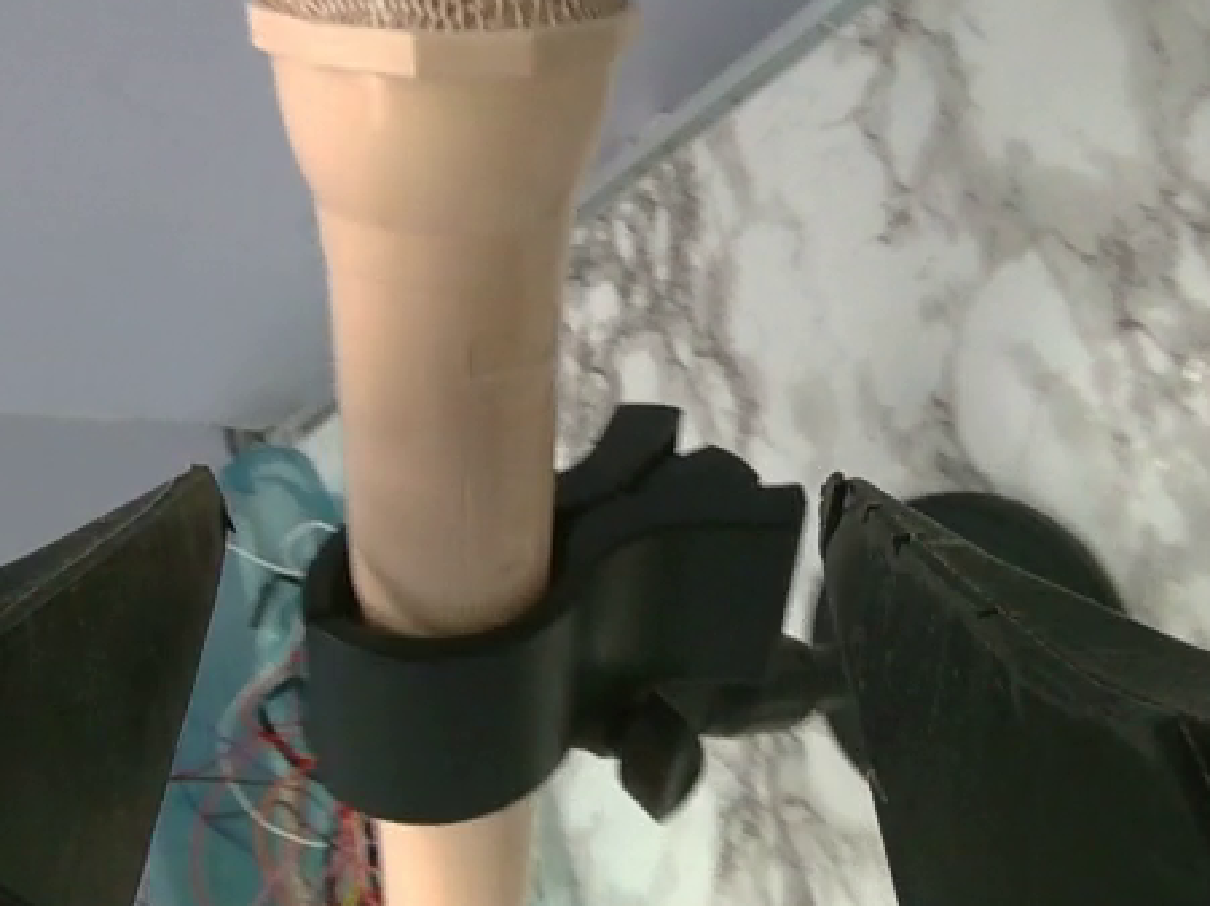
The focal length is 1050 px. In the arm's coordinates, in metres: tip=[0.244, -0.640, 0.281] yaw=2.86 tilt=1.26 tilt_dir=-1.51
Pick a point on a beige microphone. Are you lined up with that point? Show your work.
Beige microphone: pixel (441, 14)
Spot straight below the gripper: (1147, 566)
Offset right in the image ≈ 0.027 m (measured in the arm's xy plane; from this camera angle, the point appears left of the landing spot)
Offset up in the image ≈ 0.051 m
Image right, in the arm's axes = (cos(yaw), sin(yaw)) = (cos(2.86), sin(2.86)) = (-0.961, 0.278)
Image up, in the arm's axes = (-sin(yaw), cos(yaw)) = (-0.278, -0.961)
Move = offset right * image right + offset up * image up = 0.027 * (-0.961, 0.278) + 0.051 * (-0.278, -0.961) = (-0.040, -0.042) m
Goal = tip + move = (0.244, -0.640) + (-0.040, -0.042) = (0.204, -0.682) m
Length of the move = sqrt((-0.040)^2 + (-0.042)^2) = 0.058 m
Lined up (within 0.02 m)? 0.058 >= 0.02, so no
